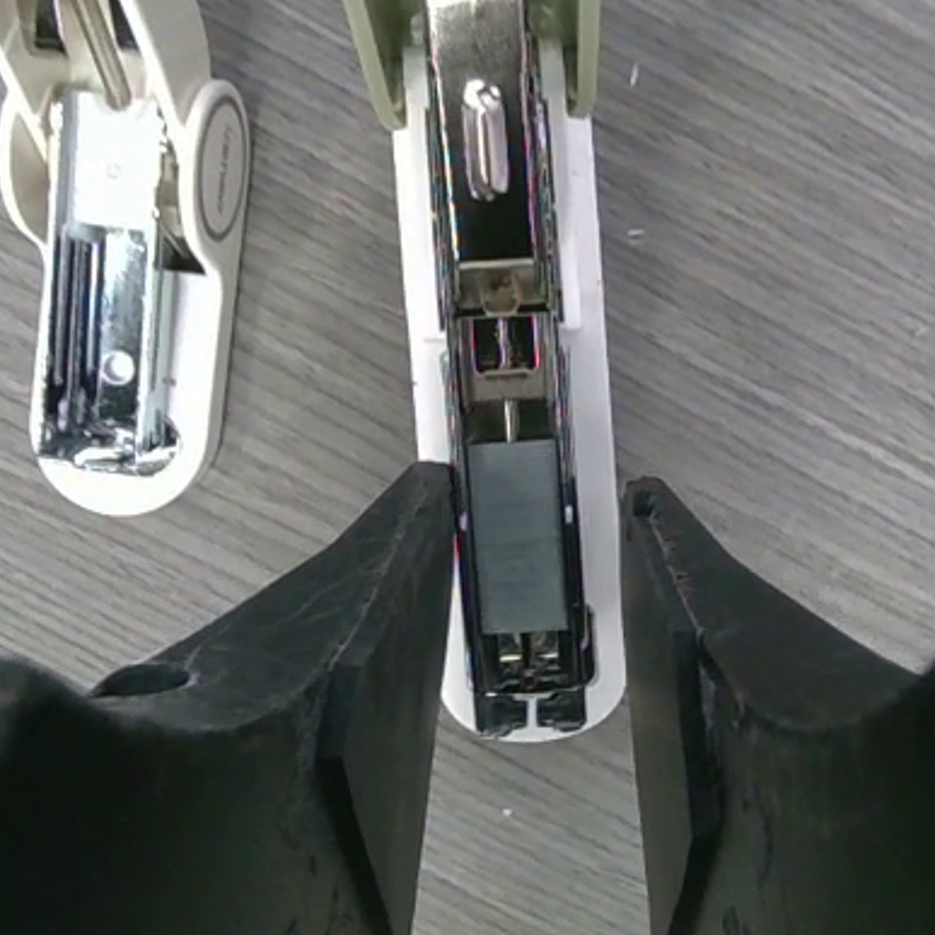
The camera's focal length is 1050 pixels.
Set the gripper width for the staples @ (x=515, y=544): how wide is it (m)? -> 0.012 meters
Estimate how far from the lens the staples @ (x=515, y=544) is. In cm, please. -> 14.0 centimeters
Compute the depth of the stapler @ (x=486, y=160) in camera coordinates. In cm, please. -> 13.4 centimeters
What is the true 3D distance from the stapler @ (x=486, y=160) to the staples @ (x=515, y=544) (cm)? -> 5.1 centimeters
